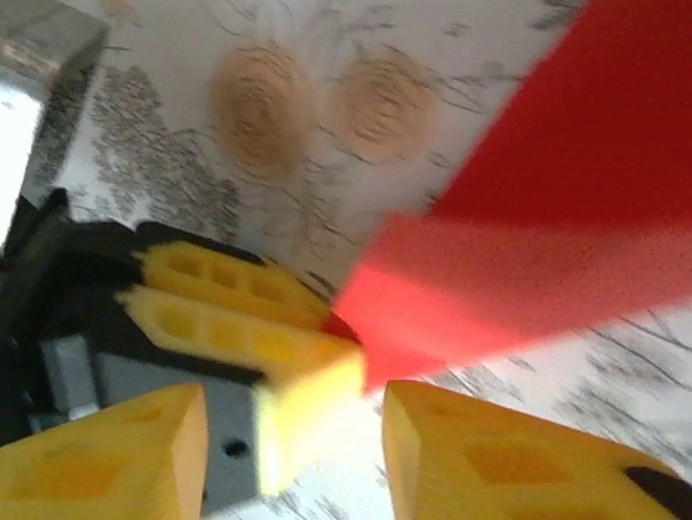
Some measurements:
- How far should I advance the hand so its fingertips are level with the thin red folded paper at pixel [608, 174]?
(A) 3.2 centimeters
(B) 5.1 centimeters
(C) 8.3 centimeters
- A
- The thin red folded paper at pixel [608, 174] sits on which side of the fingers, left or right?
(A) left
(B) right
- B
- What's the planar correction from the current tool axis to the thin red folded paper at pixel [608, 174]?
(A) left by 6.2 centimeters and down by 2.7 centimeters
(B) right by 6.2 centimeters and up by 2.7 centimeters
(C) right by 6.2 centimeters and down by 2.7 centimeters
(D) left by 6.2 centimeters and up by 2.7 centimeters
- B
